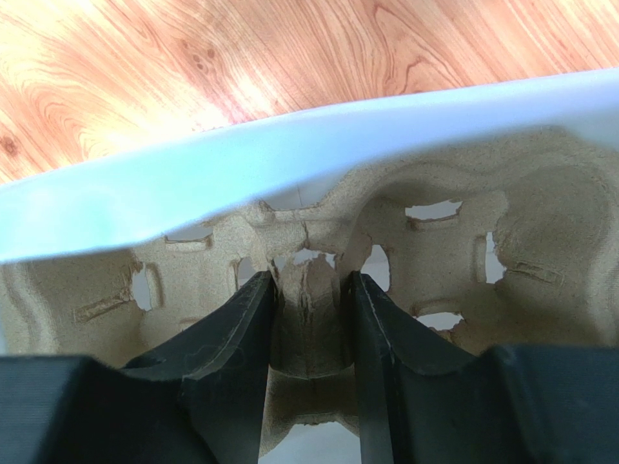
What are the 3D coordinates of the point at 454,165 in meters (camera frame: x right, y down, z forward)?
(0.041, -0.019, 0.117)

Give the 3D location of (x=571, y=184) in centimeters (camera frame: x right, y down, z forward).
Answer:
(8.2, -1.5, 12.9)

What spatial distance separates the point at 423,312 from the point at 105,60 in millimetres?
266

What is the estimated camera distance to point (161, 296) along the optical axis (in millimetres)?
163

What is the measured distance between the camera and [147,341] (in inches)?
6.61

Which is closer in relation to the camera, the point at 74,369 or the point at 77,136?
the point at 74,369

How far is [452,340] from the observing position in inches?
6.47

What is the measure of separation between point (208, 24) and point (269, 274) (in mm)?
206

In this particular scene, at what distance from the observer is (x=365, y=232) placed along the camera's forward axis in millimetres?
149

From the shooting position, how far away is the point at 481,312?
0.537 ft

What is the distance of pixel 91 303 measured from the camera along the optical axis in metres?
0.151

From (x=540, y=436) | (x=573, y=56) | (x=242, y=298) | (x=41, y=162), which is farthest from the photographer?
(x=41, y=162)

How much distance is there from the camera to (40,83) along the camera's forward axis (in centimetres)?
29.6

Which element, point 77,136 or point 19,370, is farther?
point 77,136

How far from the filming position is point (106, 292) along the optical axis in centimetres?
15.5

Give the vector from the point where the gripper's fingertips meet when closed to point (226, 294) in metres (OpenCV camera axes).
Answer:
(-0.031, 0.007, 0.009)

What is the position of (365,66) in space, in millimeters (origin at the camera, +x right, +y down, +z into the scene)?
(36, -105, 262)

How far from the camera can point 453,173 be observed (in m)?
0.118

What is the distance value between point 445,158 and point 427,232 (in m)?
0.046

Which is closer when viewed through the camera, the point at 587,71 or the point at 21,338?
the point at 21,338

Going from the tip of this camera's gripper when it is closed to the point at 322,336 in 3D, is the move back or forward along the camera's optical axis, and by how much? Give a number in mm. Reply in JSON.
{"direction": "back", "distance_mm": 27}

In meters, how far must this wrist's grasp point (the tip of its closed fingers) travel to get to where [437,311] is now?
0.055

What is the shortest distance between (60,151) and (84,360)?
1.088ft

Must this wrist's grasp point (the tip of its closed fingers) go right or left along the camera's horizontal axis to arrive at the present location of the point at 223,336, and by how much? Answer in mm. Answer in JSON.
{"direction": "left", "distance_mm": 18}

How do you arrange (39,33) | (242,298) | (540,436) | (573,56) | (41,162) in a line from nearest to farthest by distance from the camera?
(540,436) → (242,298) → (573,56) → (39,33) → (41,162)

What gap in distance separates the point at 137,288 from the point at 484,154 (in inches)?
5.26

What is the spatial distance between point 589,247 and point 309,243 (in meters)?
0.090
